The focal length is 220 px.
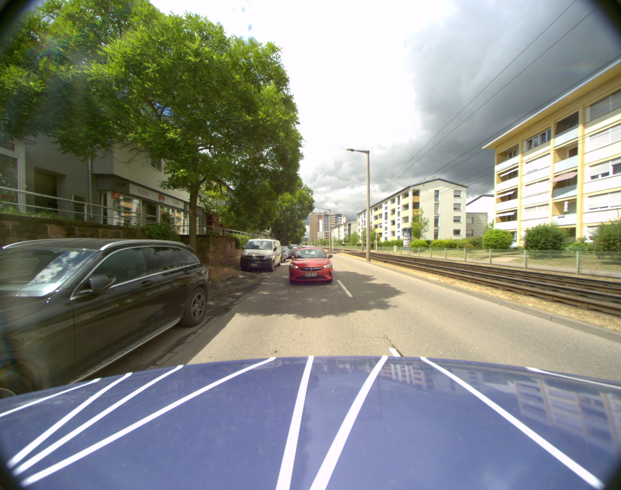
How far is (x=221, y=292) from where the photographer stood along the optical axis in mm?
7056

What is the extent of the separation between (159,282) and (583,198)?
3138 centimetres

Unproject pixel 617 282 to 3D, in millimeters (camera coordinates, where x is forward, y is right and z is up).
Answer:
(8871, 12439, -1442)

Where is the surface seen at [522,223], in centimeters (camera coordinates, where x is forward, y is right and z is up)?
(2565, 2477, 283)

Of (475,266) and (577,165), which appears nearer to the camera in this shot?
(475,266)

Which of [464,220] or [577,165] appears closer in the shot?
[577,165]

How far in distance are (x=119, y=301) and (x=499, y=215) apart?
37767 millimetres

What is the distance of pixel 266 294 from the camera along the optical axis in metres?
7.39

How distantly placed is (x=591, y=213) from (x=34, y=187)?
3547 centimetres

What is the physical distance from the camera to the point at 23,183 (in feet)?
22.3

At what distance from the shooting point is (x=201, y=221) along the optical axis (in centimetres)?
1975

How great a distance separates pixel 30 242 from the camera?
3.79m

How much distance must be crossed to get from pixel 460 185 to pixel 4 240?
186 ft

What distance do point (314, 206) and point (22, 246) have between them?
32256 mm

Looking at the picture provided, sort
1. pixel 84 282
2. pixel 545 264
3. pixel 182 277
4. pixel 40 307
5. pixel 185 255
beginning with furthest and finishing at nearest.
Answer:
pixel 545 264 → pixel 185 255 → pixel 182 277 → pixel 84 282 → pixel 40 307

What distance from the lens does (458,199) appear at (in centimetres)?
4554

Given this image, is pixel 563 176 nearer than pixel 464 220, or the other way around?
pixel 563 176

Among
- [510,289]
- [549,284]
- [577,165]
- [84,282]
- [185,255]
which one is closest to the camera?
[84,282]

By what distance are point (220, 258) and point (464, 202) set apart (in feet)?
168

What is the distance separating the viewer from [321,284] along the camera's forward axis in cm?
882

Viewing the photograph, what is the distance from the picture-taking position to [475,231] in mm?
47061

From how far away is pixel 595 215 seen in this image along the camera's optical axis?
18.6 metres

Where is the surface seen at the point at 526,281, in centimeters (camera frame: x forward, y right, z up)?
(983, 966, -153)
